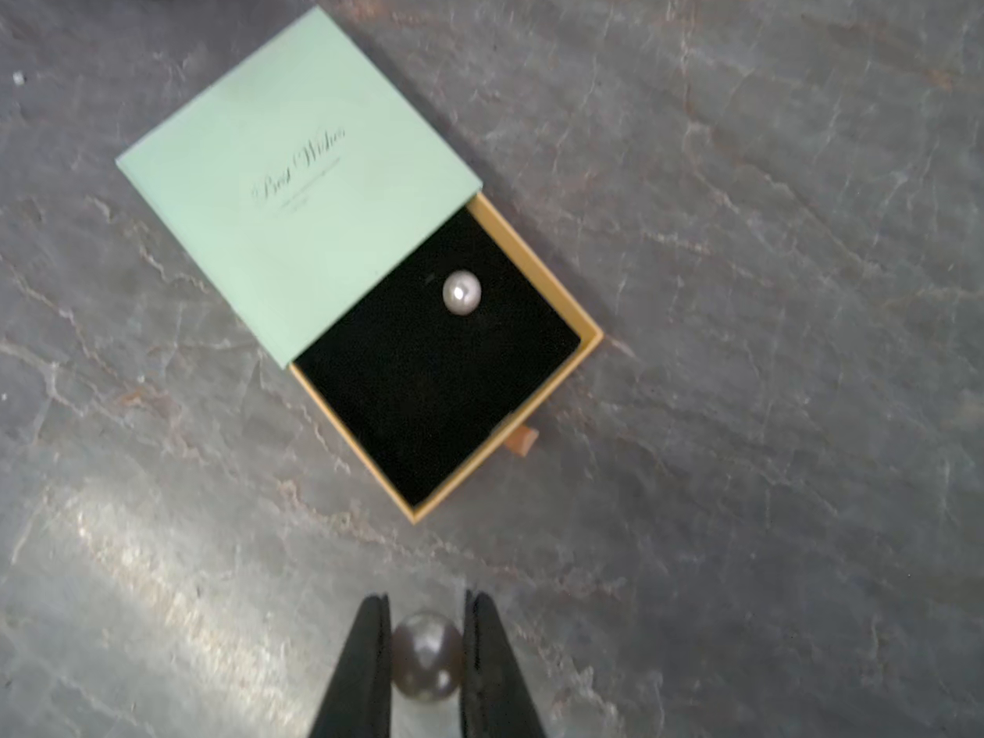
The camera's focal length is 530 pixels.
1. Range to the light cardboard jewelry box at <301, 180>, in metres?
Roughly 0.182 metres.
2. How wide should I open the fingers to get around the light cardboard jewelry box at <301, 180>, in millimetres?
I'd say 90 millimetres.
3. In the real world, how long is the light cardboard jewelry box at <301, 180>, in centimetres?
It's 15.5 centimetres long.
